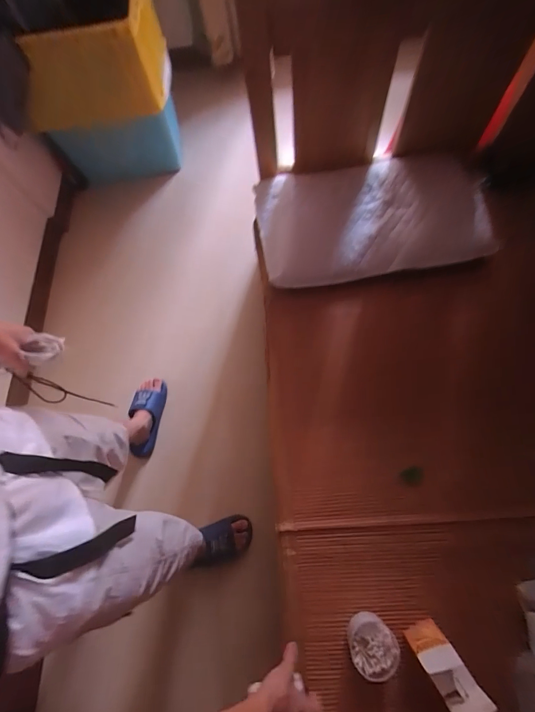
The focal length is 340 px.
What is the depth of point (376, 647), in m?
0.702
